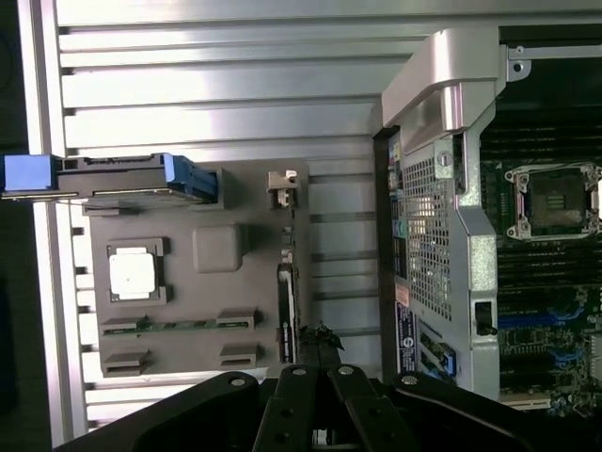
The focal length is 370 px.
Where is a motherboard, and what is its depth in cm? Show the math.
Location: (542, 157)
Endpoints: (541, 111), (541, 408)
Span in the image = 408 - 111 = 297 px
Actual span ≈ 29.2 cm
Depth = focal length × actual span / span in the image = 370 × 29.2 / 297 = 36.4 cm
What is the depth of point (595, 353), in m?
0.367
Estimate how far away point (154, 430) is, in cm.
8.0
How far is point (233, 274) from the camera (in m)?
0.372
